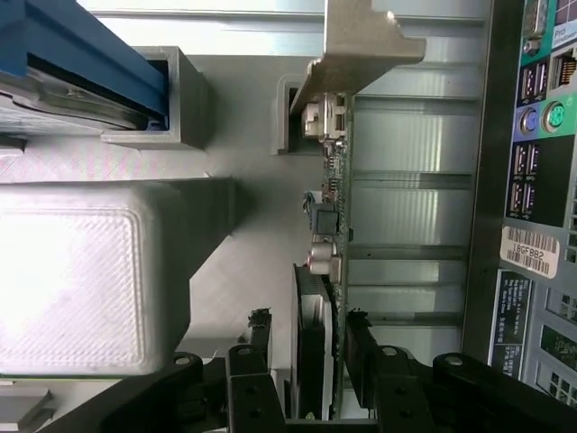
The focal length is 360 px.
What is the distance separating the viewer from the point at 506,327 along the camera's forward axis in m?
0.187

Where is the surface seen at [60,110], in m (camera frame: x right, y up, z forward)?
(-0.066, 0.032, 0.102)

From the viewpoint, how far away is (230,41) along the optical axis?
0.595 feet

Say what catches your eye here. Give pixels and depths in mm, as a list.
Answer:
- gpu (339, 226): 116 mm

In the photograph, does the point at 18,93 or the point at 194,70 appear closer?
the point at 18,93

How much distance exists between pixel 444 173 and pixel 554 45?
0.070 m

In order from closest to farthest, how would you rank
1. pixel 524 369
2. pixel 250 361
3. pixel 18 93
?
pixel 18 93 < pixel 250 361 < pixel 524 369

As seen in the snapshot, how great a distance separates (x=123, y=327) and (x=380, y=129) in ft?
0.552

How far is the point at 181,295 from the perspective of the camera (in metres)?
0.061

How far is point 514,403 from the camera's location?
0.080m

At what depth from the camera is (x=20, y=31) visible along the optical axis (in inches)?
2.59

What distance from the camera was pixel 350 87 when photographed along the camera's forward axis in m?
0.094

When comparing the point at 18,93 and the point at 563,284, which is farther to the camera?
the point at 563,284

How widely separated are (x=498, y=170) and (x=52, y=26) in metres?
0.185

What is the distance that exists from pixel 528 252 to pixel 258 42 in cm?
16.5

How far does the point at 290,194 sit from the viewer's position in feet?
0.618

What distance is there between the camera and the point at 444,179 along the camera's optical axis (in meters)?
0.191

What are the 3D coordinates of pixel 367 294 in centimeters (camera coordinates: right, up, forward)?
(4.5, -4.2, 20.2)
